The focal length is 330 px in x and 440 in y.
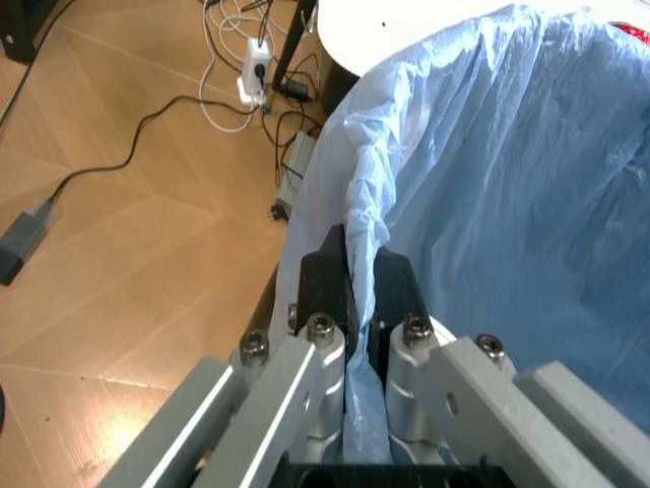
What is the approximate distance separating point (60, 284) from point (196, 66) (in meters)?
0.693

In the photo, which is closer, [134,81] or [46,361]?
[46,361]

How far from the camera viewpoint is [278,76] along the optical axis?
1.087m

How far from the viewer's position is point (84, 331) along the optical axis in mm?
743

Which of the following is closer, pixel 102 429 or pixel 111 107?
pixel 102 429

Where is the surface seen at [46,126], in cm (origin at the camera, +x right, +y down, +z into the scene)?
(-75.2, -24.3, 88.2)

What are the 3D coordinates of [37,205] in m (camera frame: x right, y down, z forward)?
(-0.707, -0.074, 0.802)

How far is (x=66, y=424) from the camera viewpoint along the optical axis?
67.3 cm

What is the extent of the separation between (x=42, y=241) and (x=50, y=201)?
0.084 m

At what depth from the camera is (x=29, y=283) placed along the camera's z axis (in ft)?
2.426

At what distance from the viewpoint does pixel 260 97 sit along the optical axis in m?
1.171

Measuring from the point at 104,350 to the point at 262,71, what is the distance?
0.777 m

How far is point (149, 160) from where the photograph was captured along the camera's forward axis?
960 millimetres

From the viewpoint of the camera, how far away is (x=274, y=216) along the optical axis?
41.32 inches

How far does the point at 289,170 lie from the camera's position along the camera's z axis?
109.7cm

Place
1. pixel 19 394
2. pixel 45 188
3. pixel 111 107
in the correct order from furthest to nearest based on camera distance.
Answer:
pixel 111 107 → pixel 45 188 → pixel 19 394

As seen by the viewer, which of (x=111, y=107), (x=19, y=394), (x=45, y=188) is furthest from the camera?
(x=111, y=107)

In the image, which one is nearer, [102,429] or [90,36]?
[102,429]

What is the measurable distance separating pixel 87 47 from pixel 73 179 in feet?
1.255

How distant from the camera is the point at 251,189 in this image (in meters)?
1.051

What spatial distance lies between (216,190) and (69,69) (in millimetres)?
509

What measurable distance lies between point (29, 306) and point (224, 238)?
450mm

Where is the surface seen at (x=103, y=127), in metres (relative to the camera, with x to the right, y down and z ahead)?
(-0.638, -0.257, 0.943)
